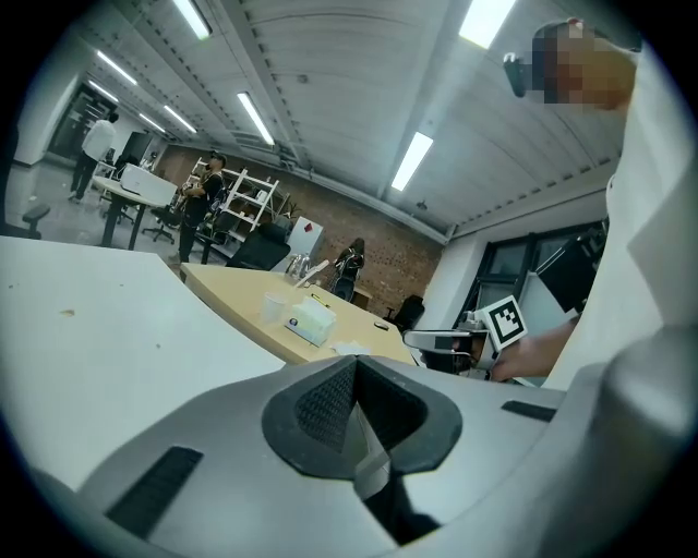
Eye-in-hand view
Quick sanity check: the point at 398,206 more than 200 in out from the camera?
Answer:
no
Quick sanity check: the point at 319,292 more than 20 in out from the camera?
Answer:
yes
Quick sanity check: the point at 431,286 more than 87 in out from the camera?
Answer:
yes
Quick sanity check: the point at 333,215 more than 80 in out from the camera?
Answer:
yes
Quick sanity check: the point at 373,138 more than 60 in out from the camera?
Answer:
yes
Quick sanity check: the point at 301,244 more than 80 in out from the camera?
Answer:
yes
